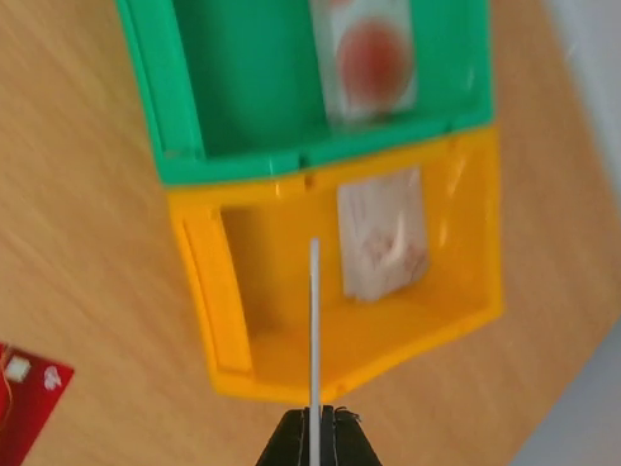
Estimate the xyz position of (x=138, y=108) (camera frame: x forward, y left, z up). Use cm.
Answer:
(26.7, 9.1, 6.6)

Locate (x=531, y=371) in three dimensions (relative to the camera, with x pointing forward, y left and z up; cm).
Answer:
(46.9, -21.2, -13.3)

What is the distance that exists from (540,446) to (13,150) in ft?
1.707

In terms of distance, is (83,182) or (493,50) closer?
(83,182)

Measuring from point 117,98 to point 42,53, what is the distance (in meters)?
0.038

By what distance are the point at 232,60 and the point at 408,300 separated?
18.6 cm

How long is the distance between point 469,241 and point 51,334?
9.77 inches

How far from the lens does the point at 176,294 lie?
292mm

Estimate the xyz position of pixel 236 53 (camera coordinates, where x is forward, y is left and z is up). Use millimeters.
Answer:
(285, 42, 101)

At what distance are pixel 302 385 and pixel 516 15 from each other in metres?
0.323

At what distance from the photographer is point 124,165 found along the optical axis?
268 mm

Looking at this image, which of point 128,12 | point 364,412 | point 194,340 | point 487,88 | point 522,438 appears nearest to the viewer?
point 128,12

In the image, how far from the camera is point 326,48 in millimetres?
294

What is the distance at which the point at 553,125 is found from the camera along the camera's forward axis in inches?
16.79

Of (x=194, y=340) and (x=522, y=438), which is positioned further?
(x=522, y=438)

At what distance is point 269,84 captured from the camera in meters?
0.297

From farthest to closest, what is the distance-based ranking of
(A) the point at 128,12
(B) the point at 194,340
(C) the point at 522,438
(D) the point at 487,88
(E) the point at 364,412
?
(C) the point at 522,438, (E) the point at 364,412, (B) the point at 194,340, (D) the point at 487,88, (A) the point at 128,12

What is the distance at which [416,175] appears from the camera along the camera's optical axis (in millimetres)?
332

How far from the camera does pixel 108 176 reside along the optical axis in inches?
10.42

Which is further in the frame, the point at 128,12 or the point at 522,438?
the point at 522,438

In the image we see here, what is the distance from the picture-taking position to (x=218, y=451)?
0.321 metres

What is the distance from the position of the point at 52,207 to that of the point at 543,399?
467mm

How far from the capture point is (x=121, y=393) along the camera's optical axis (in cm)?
28.5
